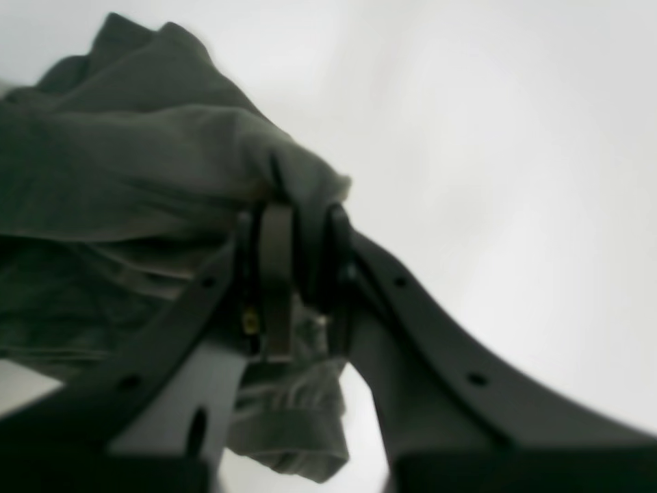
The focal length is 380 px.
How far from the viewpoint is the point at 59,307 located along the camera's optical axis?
0.154m

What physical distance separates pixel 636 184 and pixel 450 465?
37.3 centimetres

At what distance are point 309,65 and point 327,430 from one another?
8.72 inches

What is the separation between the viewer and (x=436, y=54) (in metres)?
0.281

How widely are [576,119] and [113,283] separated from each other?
1.143ft

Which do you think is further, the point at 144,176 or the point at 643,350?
the point at 643,350

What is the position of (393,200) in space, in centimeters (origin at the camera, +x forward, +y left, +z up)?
(25.7, -4.3, 3.1)

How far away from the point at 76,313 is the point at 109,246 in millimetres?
35

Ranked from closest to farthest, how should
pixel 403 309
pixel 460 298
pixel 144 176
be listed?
1. pixel 403 309
2. pixel 144 176
3. pixel 460 298

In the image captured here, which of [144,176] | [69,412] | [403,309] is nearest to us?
[69,412]

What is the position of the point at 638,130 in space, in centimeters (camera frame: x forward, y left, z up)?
(32.7, -25.8, 9.7)

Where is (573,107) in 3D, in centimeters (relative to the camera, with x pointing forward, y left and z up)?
(31.1, -19.5, 11.1)

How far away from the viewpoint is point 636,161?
32.1cm

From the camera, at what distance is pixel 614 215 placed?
1.010ft

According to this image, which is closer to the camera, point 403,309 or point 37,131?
point 403,309

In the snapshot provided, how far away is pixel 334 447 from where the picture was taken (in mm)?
173

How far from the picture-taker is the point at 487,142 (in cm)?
28.4

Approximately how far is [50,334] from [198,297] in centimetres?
11.9

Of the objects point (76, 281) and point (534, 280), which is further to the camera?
point (534, 280)

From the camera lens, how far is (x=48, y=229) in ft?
0.475

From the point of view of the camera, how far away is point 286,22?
0.252 metres

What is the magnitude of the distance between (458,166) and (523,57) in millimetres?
113

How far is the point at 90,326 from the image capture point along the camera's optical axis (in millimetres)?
155
